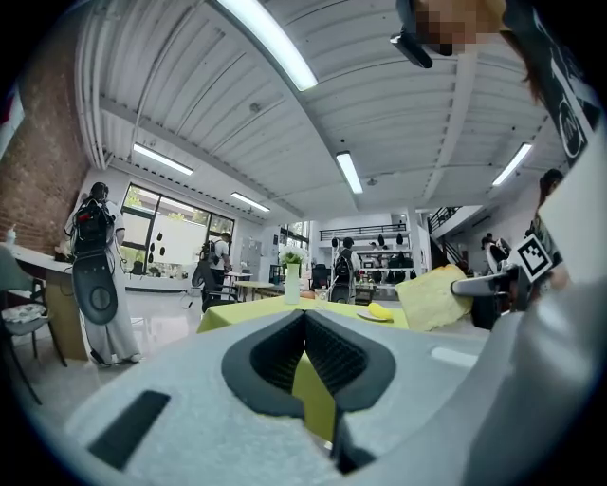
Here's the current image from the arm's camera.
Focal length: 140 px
1. Give the pixel coordinates of a vase.
<292, 282>
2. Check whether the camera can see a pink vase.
Nope
3. Is the distance from the camera to the spot at <313, 250> smaller than the distance from the camera to the spot at <207, 179>?
Nope
